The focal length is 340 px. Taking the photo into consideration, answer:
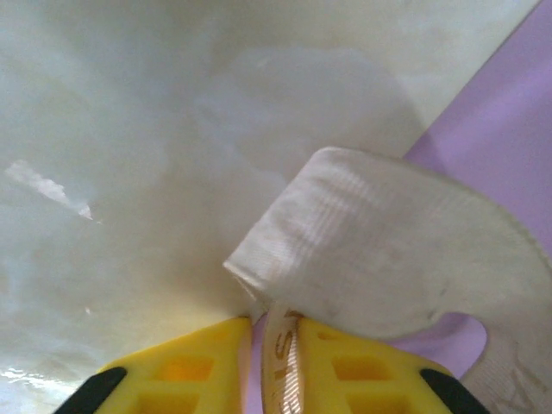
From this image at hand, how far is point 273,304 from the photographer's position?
0.080m

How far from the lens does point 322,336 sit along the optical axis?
0.079 m

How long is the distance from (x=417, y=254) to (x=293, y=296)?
0.028 m

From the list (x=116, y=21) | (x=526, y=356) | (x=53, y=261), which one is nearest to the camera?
(x=116, y=21)

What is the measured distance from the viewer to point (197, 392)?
5.8cm

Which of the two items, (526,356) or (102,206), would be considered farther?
(526,356)

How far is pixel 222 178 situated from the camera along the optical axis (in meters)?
0.062

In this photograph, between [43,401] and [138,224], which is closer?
[138,224]

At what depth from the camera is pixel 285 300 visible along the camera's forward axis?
7.3 cm

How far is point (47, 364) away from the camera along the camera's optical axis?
0.082 metres

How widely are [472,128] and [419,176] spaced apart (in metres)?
0.015

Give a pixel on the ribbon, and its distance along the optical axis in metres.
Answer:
[379,250], 0.070 metres

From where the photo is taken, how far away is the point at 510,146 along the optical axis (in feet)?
0.232

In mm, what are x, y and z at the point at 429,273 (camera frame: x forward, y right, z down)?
(74, 35, 14)

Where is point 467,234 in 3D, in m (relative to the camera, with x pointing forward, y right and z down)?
(0.070, 0.041, 0.005)

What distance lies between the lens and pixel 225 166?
0.200 ft

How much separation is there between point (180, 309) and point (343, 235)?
0.139ft

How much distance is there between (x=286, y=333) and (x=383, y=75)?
61 millimetres
